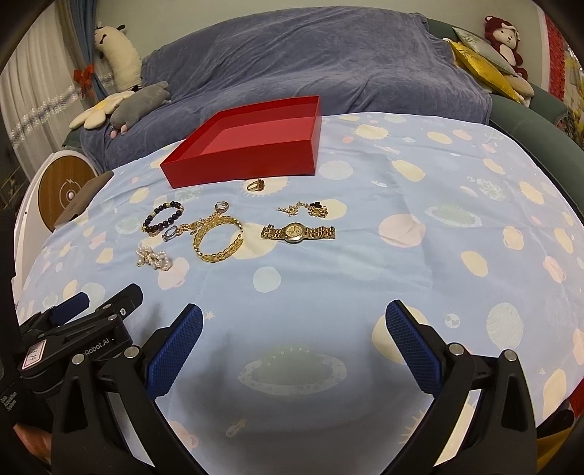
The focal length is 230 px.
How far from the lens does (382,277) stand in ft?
0.57

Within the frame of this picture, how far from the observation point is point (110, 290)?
0.666 feet

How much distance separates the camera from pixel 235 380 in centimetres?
13.4

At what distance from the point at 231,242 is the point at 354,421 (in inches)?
7.70

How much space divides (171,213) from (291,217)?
0.17 m

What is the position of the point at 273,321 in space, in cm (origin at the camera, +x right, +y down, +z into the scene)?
(-1.4, 6.5, 16.3)

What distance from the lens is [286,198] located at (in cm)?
26.2

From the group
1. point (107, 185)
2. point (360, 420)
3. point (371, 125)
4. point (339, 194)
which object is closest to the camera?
point (360, 420)

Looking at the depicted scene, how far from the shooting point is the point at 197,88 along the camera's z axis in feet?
3.44

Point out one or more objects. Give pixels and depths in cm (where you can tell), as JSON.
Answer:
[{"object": "open red box", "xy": [248, 144]}, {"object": "gold cuff", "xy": [219, 243], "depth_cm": 22.9}, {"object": "gold watch", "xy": [298, 232], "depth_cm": 21.8}, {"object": "gold ring", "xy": [256, 185]}, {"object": "dark blue cover", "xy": [310, 62], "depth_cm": 92.6}, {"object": "dark bead bracelet", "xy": [162, 218]}]

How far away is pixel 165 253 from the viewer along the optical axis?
0.742ft

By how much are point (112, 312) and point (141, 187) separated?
0.34 metres

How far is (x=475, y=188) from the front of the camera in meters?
0.23

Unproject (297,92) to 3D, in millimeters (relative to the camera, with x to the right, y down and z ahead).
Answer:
(21, -571, 754)

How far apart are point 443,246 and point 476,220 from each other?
7.2 centimetres

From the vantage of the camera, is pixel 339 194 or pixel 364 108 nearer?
pixel 339 194

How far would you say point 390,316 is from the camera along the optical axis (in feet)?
0.35

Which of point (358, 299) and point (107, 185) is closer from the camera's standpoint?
point (358, 299)
